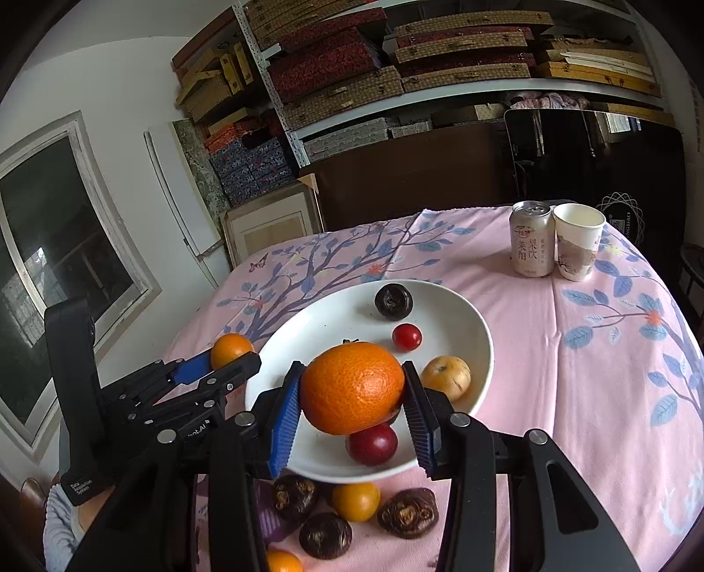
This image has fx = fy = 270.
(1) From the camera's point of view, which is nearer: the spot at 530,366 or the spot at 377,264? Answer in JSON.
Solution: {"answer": "spot at 530,366"}
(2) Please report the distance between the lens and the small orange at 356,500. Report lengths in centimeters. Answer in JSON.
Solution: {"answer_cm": 15.4}
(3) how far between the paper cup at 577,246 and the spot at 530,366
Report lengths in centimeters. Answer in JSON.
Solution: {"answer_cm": 16.1}
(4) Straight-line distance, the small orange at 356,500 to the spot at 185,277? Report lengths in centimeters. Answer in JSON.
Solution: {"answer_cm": 147.8}
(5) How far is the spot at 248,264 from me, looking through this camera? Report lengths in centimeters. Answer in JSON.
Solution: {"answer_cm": 69.3}
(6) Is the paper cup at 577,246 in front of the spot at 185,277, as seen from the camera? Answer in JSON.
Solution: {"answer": true}
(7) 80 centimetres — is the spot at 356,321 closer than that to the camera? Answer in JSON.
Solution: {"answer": true}
